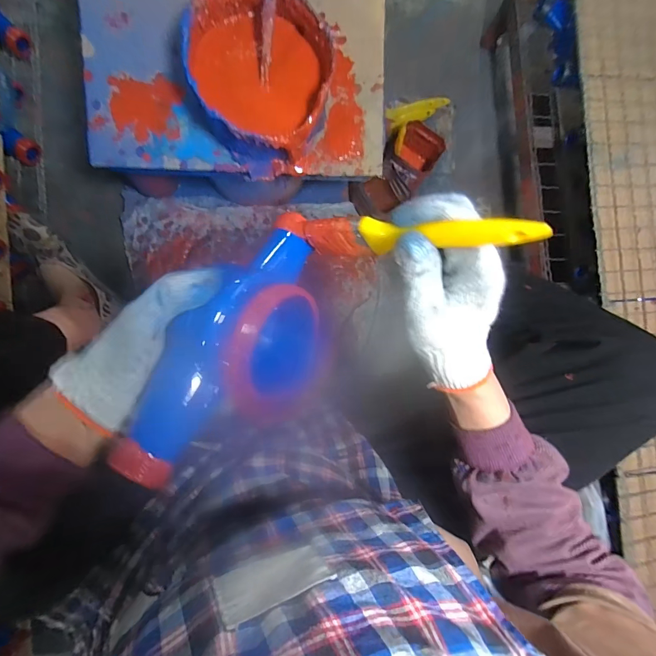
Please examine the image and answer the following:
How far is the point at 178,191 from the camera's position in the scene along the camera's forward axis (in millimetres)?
692

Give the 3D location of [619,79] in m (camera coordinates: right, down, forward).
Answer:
(0.472, -0.402, 0.607)

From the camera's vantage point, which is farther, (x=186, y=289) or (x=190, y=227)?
(x=190, y=227)

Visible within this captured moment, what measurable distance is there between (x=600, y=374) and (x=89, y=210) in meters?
0.83

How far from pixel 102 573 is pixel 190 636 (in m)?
0.23

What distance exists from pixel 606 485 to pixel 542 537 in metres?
0.37

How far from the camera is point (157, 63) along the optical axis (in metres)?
0.47

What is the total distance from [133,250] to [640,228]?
0.86 metres

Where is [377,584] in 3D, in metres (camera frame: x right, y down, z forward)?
(0.026, 0.133, 0.194)

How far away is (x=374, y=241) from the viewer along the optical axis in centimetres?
26.7

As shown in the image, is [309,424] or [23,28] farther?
[23,28]

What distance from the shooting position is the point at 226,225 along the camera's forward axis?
0.70m

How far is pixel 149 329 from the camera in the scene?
0.784 ft

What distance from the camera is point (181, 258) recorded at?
27.15 inches

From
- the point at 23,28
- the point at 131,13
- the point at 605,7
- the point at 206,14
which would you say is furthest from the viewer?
the point at 23,28

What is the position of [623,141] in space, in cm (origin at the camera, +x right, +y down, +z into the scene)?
(47.8, -30.1, 60.6)

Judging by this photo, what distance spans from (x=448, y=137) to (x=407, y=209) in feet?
2.20

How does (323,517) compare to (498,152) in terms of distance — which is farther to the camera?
(498,152)

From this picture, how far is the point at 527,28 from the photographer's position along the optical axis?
0.70 m

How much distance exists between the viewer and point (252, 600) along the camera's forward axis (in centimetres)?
18.9

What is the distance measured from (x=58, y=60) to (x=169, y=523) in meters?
0.83

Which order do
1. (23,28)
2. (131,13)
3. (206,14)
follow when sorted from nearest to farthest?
(206,14) → (131,13) → (23,28)

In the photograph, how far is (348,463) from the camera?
420 millimetres
